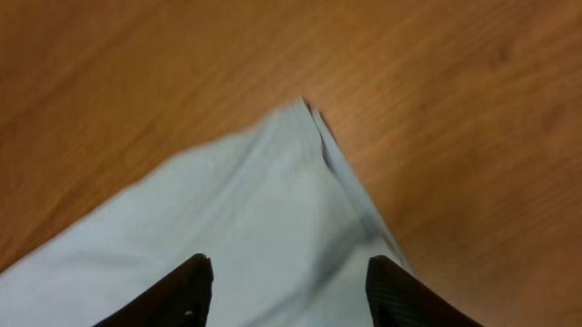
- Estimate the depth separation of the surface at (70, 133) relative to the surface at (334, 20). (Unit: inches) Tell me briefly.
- The range offset of the surface at (70, 133) beyond the surface at (334, 20) is 2.2 inches.
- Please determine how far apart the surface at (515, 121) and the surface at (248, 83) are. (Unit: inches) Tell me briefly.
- The surface at (515, 121) and the surface at (248, 83) are 7.5 inches apart.
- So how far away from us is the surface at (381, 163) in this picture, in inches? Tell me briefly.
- The distance between the lens and the surface at (381, 163) is 8.3 inches.
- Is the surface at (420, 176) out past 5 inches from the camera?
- yep
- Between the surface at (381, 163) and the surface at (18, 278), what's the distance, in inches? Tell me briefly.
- The distance of the surface at (381, 163) from the surface at (18, 278) is about 14.1 inches.
